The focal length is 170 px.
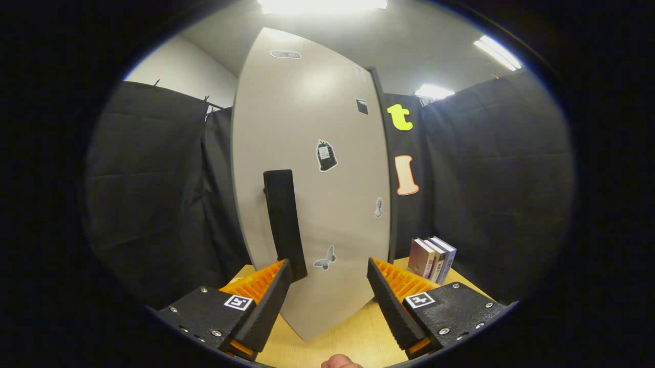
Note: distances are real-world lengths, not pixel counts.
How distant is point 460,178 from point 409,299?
3.736 feet

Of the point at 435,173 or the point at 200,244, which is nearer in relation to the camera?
the point at 200,244

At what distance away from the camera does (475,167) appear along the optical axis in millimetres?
758

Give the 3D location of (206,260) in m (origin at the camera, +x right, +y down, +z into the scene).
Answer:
(-0.824, 0.527, 0.778)

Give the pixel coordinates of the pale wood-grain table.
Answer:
[353,337]

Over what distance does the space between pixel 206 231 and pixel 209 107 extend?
1172 mm

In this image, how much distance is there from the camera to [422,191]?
105.4cm

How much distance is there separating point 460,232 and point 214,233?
1.643 metres

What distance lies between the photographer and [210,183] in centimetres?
93.8

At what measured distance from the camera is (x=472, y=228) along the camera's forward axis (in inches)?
29.61

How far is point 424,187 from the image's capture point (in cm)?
105.6

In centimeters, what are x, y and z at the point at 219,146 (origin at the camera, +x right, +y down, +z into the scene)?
(-81.3, -36.4, 97.7)

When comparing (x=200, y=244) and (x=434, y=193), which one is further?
(x=434, y=193)

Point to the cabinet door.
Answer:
(307, 168)

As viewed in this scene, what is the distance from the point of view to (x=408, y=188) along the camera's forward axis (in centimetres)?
104.9

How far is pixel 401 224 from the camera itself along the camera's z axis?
104.1 centimetres

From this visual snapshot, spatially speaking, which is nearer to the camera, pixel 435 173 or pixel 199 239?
pixel 199 239

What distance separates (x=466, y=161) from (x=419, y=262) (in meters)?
0.813

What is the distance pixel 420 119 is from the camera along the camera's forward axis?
109.5cm
